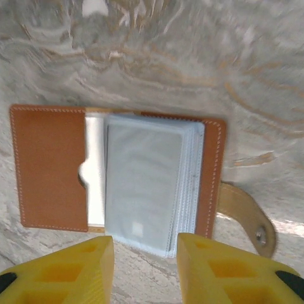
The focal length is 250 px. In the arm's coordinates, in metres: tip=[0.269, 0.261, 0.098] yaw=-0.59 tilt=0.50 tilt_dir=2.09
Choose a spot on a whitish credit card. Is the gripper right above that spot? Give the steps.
Whitish credit card: pixel (94, 142)
Where the gripper would land: (195, 182)
Offset right in the image: about -0.075 m
Offset up in the image: about 0.022 m
Image right, in the arm's axes = (cos(yaw), sin(yaw)) = (cos(-0.59), sin(-0.59)) = (0.831, -0.556)
Image up, in the arm's axes = (-sin(yaw), cos(yaw)) = (0.556, 0.831)
Move = offset right * image right + offset up * image up = -0.075 * (0.831, -0.556) + 0.022 * (0.556, 0.831) = (-0.050, 0.060) m
Goal = tip + move = (0.269, 0.261) + (-0.050, 0.060) = (0.219, 0.321) m
Length of the move = sqrt((-0.050)^2 + 0.060^2) = 0.078 m
Lined up (within 0.02 m)? 0.078 >= 0.02, so no
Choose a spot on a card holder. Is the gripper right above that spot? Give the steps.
Card holder: pixel (50, 168)
Where the gripper would land: (195, 182)
Offset right in the image: about -0.110 m
Offset up in the image: about 0.002 m
Image right, in the arm's axes = (cos(yaw), sin(yaw)) = (cos(-0.59), sin(-0.59)) = (0.831, -0.556)
Image up, in the arm's axes = (-sin(yaw), cos(yaw)) = (0.556, 0.831)
Move = offset right * image right + offset up * image up = -0.110 * (0.831, -0.556) + 0.002 * (0.556, 0.831) = (-0.090, 0.063) m
Goal = tip + move = (0.269, 0.261) + (-0.090, 0.063) = (0.179, 0.324) m
Length of the move = sqrt((-0.090)^2 + 0.063^2) = 0.110 m
Lined up (within 0.02 m)? 0.110 >= 0.02, so no
